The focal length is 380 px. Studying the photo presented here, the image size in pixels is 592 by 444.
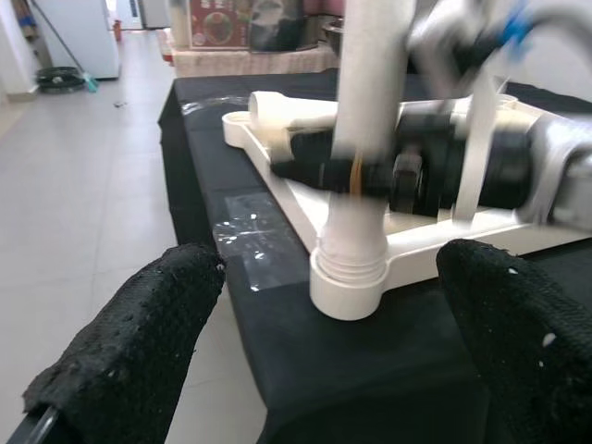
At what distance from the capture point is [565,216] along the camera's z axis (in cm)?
19.8

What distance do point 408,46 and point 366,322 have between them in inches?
7.82

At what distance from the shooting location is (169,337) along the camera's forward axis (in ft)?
0.238

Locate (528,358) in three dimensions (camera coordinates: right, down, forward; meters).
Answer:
(0.041, 0.024, 0.067)

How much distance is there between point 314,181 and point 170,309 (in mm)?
158

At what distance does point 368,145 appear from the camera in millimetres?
204

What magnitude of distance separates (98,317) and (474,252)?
8.1 centimetres

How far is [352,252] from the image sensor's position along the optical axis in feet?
0.803

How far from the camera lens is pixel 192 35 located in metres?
1.079

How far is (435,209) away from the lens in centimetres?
20.9

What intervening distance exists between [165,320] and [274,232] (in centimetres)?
31.1

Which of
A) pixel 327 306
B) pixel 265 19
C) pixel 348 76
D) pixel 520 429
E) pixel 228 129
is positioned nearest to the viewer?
pixel 520 429

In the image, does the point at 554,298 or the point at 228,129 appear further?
the point at 228,129

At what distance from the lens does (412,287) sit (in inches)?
12.86

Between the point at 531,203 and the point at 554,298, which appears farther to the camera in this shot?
the point at 531,203

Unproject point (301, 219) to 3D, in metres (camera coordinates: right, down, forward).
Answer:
(0.002, -0.004, 0.357)

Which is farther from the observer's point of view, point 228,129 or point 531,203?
point 228,129

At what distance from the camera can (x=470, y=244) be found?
93 mm

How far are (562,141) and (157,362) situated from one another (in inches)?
8.41

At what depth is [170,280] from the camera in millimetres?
79

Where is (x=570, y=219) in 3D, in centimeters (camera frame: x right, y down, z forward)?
(14.4, -0.2, 19.8)

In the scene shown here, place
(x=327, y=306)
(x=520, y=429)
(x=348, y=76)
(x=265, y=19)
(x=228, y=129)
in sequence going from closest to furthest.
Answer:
(x=520, y=429) → (x=348, y=76) → (x=327, y=306) → (x=228, y=129) → (x=265, y=19)

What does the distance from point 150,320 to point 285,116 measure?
0.462m
